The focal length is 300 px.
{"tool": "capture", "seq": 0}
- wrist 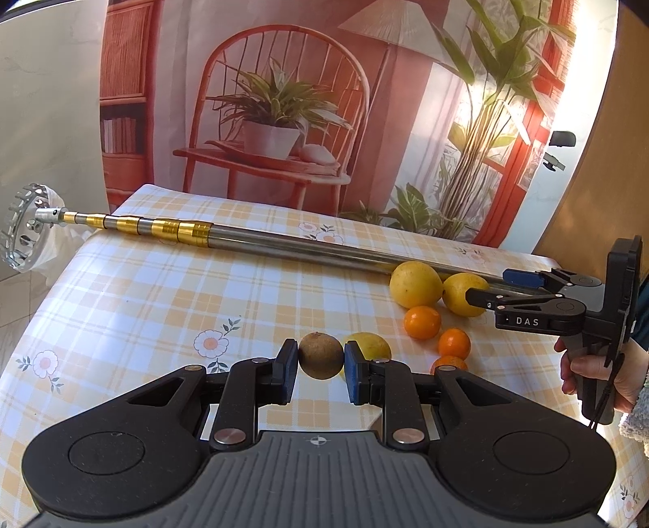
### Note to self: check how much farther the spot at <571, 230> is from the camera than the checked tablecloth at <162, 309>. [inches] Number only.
11.1

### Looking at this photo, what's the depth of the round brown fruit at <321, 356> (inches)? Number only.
5.3

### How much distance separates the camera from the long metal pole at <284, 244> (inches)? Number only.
13.8

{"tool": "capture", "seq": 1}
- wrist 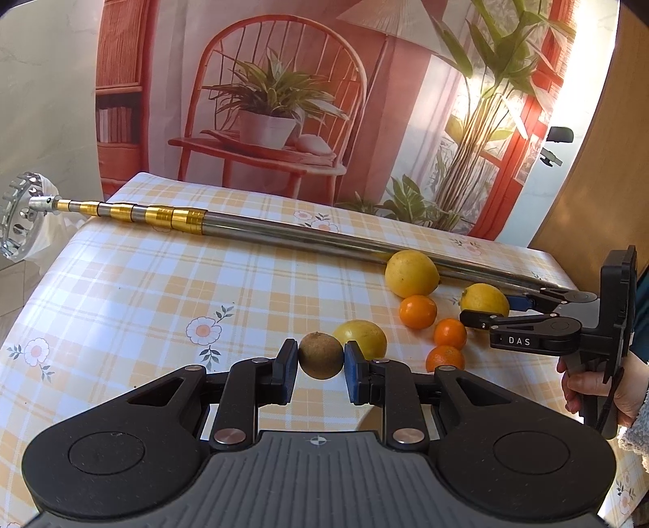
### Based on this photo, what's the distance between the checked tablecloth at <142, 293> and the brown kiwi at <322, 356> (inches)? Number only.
8.3

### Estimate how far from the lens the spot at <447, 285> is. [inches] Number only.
14.9

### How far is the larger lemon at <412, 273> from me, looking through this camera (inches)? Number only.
12.1

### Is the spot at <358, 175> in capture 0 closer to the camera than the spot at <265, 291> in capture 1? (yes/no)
no

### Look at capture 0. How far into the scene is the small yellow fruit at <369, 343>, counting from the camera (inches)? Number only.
9.2

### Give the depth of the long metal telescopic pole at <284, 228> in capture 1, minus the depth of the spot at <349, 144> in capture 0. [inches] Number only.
-13.1

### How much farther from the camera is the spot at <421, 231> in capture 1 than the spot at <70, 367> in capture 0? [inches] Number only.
11.7

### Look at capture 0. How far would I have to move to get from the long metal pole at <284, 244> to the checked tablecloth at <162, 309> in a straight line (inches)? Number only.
6.1

